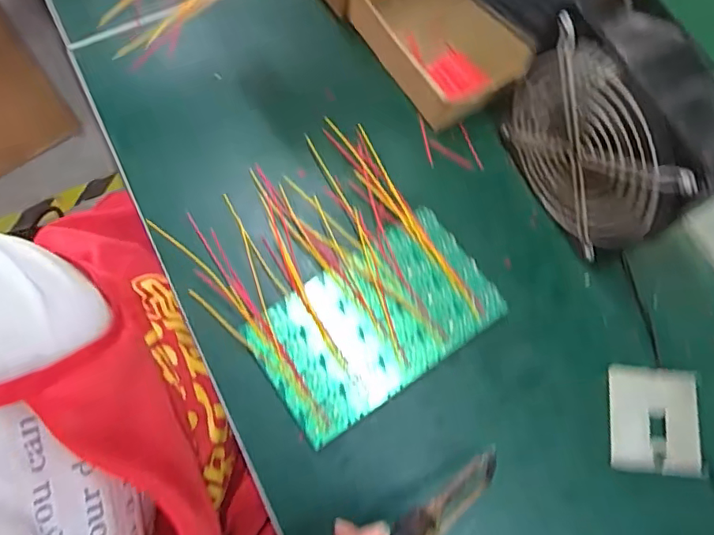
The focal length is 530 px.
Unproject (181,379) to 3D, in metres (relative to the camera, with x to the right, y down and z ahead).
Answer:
(-0.139, 0.088, 0.414)

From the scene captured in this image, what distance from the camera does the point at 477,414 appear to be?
0.390 metres

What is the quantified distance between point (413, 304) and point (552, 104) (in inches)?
6.92

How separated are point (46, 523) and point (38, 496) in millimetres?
14

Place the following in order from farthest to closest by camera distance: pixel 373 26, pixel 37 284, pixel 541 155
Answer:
1. pixel 373 26
2. pixel 541 155
3. pixel 37 284

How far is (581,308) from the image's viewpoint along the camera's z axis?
1.383ft

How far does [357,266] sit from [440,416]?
12.9 cm

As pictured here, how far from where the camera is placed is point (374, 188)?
422 millimetres

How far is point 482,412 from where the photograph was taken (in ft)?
1.282

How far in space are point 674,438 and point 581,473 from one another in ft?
0.254

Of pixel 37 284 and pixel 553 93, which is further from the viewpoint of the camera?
pixel 553 93

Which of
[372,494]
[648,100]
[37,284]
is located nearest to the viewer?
[37,284]

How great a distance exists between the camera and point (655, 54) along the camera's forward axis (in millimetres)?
315

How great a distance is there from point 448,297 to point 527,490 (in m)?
0.148

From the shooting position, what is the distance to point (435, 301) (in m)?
0.402

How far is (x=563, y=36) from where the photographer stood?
0.335 meters

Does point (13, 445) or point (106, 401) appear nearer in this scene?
point (13, 445)

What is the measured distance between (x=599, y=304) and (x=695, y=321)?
0.082 m

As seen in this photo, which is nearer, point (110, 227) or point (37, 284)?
point (37, 284)

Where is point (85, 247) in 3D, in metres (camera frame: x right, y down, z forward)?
(-0.234, -0.017, 0.453)

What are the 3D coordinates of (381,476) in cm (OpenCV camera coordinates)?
(1.7, 14.7, 36.9)

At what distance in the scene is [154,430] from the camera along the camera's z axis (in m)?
0.308

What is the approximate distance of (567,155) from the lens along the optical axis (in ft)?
1.252
